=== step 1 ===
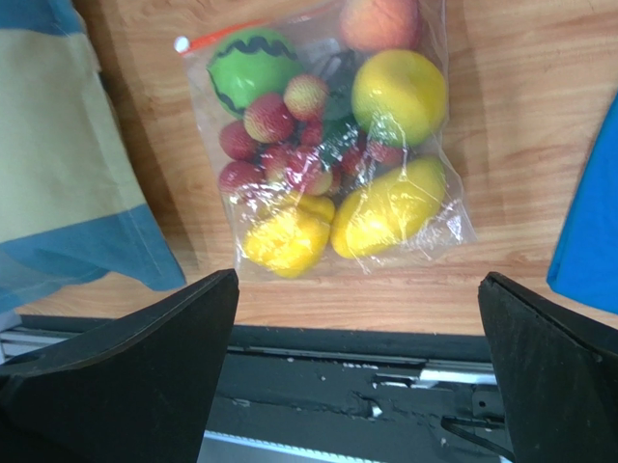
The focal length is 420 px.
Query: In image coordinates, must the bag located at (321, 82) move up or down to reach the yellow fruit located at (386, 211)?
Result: down
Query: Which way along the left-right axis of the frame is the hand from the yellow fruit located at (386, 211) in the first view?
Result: left
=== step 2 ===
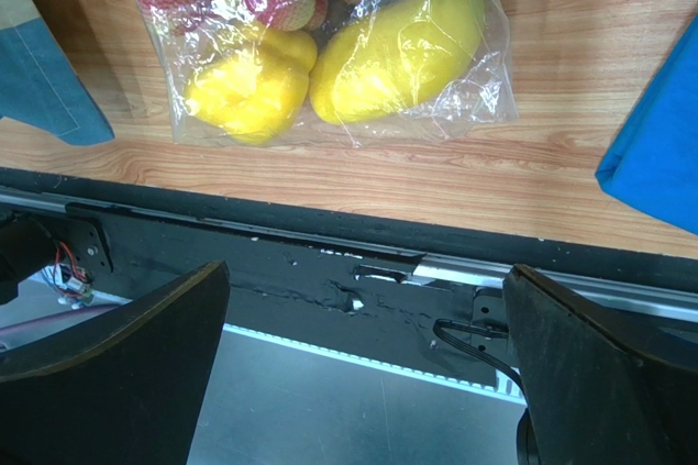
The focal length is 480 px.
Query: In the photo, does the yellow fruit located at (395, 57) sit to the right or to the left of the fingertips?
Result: right
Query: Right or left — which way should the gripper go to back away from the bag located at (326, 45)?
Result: right
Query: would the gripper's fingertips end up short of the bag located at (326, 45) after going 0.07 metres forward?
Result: yes
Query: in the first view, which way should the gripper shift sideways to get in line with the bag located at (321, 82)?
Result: left
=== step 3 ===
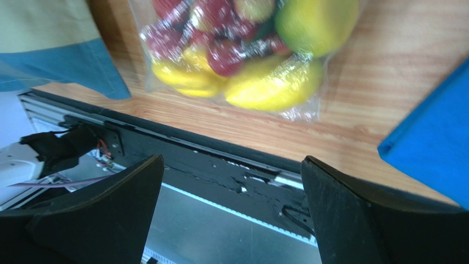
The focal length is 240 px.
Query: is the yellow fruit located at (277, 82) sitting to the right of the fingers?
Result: yes
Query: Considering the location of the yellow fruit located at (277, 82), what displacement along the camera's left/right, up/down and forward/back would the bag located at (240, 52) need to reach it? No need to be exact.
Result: right by 0.04 metres / down by 0.03 metres / forward by 0.01 metres
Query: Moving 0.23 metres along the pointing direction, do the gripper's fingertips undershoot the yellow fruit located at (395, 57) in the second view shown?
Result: no
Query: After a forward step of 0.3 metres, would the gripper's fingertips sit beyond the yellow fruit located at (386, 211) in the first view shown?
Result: yes
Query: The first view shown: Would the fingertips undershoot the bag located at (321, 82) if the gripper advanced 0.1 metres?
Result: yes
